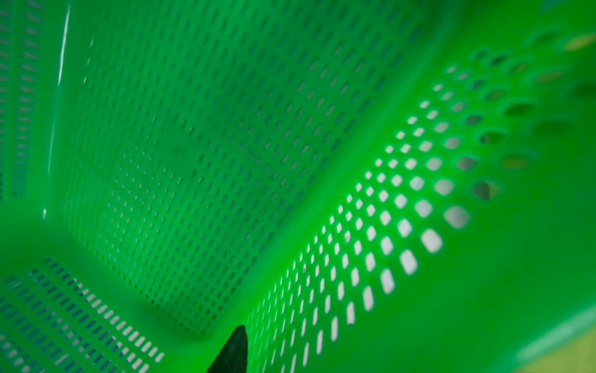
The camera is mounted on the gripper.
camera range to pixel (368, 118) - 125 millimeters.
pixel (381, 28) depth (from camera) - 116 millimeters.
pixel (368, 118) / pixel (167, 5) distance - 131 millimeters.
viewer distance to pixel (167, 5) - 136 millimeters.
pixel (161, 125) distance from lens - 155 millimeters.
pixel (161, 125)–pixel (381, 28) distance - 144 millimeters.
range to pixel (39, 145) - 172 millimeters.
